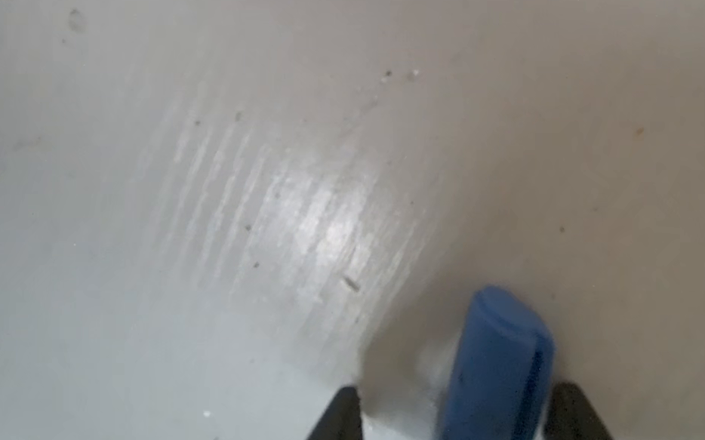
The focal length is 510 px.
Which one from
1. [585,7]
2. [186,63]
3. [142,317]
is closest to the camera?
[585,7]

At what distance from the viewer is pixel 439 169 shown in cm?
8.4

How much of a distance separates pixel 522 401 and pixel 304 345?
42 mm

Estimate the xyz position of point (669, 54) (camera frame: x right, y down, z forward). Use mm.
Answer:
(48, -23, 67)

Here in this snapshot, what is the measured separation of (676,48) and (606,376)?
57 mm

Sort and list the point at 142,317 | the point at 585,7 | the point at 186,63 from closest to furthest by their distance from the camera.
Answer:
1. the point at 585,7
2. the point at 186,63
3. the point at 142,317

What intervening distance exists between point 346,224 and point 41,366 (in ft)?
0.23

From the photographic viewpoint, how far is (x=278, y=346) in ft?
0.35

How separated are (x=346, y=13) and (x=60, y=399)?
0.10 meters

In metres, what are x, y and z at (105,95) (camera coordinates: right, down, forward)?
(-0.041, -0.021, 0.095)

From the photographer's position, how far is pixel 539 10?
0.07 meters

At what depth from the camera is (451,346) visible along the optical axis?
0.10 metres

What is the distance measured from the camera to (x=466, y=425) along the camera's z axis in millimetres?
91

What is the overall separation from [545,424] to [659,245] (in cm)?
3.8

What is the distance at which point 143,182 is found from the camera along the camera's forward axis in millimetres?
100

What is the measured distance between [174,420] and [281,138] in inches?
2.46

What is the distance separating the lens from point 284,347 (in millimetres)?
107

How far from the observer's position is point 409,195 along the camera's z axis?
0.09m

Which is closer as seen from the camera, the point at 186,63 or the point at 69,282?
the point at 186,63

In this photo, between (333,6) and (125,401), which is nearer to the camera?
(333,6)

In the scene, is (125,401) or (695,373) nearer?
(695,373)

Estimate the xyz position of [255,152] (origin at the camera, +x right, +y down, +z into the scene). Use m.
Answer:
(-0.016, -0.012, 0.092)

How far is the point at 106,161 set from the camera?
100 millimetres
